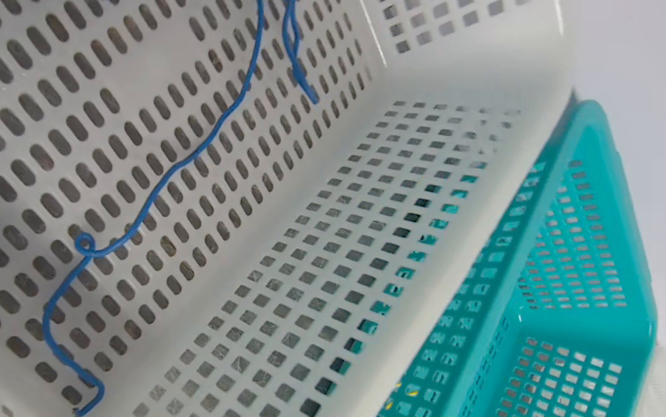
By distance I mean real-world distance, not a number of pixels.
> What is the distance between the spot at pixel (131, 64) and the spot at pixel (629, 77), measured point to point?
31.3 cm
> Is the separation between the spot at pixel (272, 88) and the camera under 10 cm? (Y/N)
N
> Guess how far the spot at pixel (29, 108) is from the lens.
18.7 cm
> From the camera's viewpoint, is the spot at pixel (629, 77) closer in than the spot at pixel (357, 403)? (Y/N)
N
